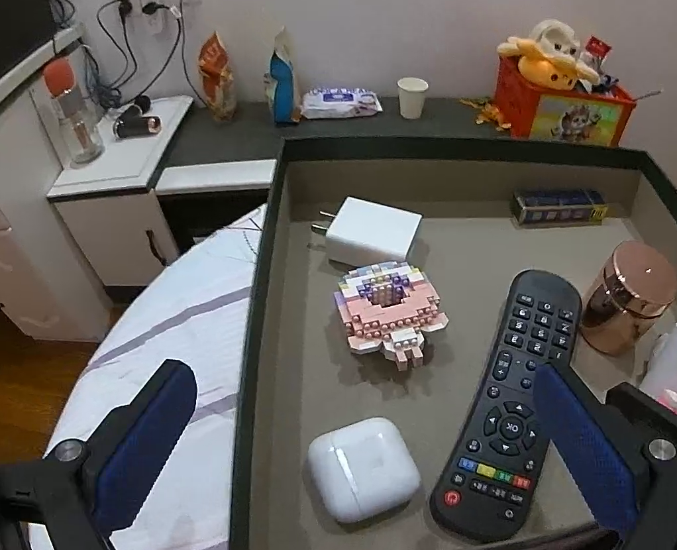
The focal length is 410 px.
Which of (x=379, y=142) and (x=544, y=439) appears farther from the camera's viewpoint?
(x=379, y=142)

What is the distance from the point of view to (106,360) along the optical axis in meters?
0.218

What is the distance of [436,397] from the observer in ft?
0.647

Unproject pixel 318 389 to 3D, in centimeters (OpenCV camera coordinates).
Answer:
(-1.1, 5.9, 20.4)

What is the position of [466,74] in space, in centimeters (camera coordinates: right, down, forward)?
(34.6, -54.5, 98.2)

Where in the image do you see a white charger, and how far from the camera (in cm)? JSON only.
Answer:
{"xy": [375, 230], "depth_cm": 23.9}

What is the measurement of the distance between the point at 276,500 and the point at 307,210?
18.7 centimetres

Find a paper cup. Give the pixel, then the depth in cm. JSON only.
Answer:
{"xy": [413, 98], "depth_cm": 90.9}

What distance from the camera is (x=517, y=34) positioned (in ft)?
2.872

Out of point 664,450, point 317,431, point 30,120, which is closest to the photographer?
point 664,450

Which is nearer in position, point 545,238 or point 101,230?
point 545,238

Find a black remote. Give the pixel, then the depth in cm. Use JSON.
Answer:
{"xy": [511, 406], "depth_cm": 17.5}

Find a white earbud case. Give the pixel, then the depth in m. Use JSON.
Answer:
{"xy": [365, 469], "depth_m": 0.158}

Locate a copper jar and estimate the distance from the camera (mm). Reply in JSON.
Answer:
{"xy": [630, 297], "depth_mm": 169}

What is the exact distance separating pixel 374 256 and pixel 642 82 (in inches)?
51.95

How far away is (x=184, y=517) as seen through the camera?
0.161 m

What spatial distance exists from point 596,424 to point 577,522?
0.128 meters

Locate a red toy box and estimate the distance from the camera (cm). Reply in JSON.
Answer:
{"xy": [564, 108], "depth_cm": 79.4}

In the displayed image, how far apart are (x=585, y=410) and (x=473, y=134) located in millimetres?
949

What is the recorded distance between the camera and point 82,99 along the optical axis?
29.52 inches

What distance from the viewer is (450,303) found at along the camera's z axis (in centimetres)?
23.3

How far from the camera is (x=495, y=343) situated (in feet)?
0.655

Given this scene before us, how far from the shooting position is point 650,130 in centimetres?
106.8
